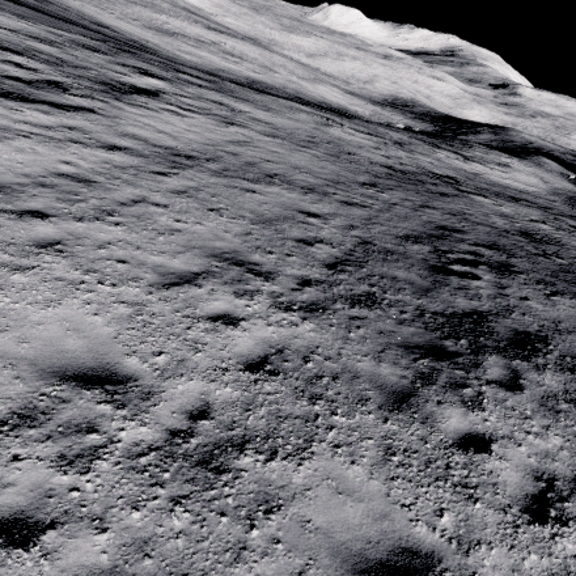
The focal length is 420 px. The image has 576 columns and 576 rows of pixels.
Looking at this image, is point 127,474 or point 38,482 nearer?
point 38,482

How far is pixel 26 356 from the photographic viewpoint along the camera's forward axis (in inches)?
192

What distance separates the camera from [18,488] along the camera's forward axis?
3673mm

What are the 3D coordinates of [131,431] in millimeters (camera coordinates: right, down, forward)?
(-1842, 1686, 4598)

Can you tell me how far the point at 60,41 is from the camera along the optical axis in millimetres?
18788

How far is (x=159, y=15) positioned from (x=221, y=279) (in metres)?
81.1

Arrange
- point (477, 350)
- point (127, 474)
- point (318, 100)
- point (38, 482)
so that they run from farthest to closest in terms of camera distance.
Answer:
point (318, 100)
point (477, 350)
point (127, 474)
point (38, 482)

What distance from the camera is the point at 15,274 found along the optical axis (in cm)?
593

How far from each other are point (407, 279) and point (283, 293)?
3665 mm

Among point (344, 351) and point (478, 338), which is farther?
point (478, 338)

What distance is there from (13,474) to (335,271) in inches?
287

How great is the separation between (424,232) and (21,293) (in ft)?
37.8

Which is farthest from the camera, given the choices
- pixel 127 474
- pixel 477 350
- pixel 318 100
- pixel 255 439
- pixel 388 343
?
pixel 318 100

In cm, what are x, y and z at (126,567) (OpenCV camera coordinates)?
(-148, 256, 346)

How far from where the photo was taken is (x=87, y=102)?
13.5 m

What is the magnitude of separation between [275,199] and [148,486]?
30.3ft

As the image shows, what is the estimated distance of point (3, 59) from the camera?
14077mm

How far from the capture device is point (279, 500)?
4541mm

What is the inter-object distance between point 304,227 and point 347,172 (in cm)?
712

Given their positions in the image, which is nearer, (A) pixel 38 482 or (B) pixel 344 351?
(A) pixel 38 482

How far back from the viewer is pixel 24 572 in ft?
10.3

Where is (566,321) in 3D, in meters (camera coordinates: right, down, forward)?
(6.61, 0.88, 10.92)

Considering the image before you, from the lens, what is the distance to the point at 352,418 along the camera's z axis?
589 cm
